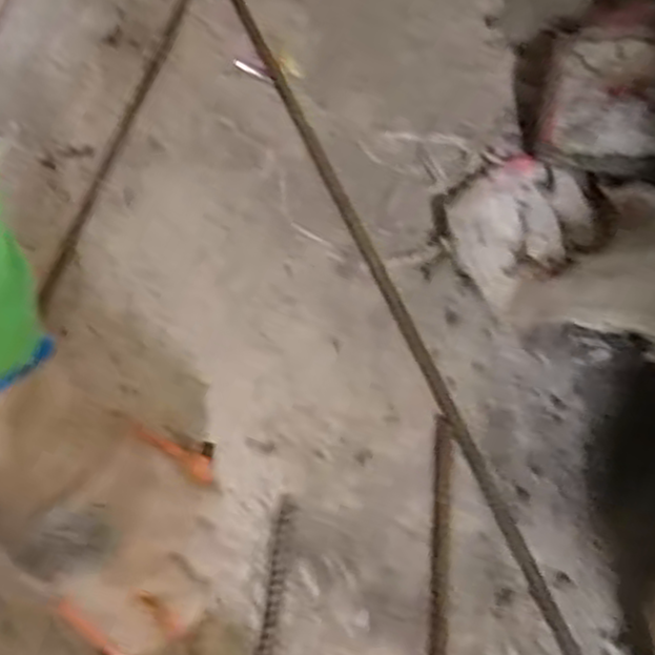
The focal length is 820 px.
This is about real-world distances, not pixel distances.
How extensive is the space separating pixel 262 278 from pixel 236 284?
0.021m

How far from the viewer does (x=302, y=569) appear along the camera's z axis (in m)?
0.520

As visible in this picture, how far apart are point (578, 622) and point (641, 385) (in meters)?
0.175

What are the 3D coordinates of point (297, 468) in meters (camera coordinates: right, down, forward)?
(-0.021, 0.096, 0.557)

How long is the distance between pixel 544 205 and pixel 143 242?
32.5cm

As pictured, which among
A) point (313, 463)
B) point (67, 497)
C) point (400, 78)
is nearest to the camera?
point (67, 497)

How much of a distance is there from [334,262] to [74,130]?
250 millimetres

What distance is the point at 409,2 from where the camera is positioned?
0.778m

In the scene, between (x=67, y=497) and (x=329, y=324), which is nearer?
(x=67, y=497)

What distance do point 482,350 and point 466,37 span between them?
33.0 centimetres

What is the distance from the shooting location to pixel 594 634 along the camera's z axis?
0.514 meters

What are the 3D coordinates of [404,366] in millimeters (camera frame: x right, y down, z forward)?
(56, 29, 599)

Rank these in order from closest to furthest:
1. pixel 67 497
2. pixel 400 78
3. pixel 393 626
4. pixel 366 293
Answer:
pixel 67 497 < pixel 393 626 < pixel 366 293 < pixel 400 78

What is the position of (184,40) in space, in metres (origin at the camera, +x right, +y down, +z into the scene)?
(-0.128, -0.257, 0.742)

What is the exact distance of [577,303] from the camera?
0.562 meters

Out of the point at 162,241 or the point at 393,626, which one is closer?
the point at 393,626

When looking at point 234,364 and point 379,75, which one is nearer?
point 234,364

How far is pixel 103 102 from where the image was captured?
70.5cm

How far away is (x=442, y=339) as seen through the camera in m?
0.616

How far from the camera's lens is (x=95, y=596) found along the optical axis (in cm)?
37.8

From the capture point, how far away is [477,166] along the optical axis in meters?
0.690

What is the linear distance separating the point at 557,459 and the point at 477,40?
1.369 ft

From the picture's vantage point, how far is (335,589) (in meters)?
0.516
